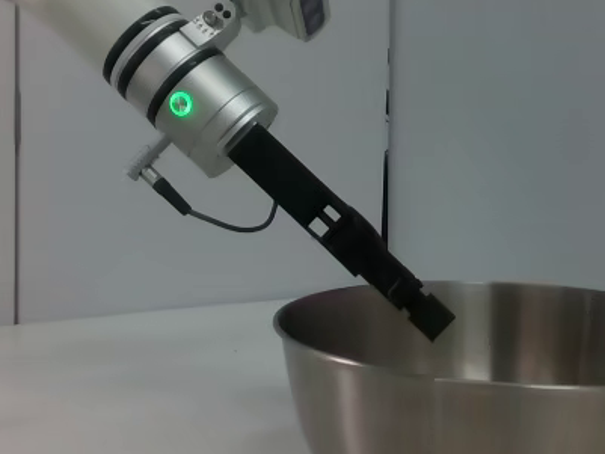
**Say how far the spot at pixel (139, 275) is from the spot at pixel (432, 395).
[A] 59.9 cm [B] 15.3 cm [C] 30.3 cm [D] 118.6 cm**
A

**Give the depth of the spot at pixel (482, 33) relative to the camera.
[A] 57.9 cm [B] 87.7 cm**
B

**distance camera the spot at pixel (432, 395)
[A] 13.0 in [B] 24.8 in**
A

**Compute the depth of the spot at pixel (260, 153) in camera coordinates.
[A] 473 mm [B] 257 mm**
A

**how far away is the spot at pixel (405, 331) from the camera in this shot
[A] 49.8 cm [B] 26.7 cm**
A

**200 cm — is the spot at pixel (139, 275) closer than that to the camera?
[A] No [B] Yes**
B

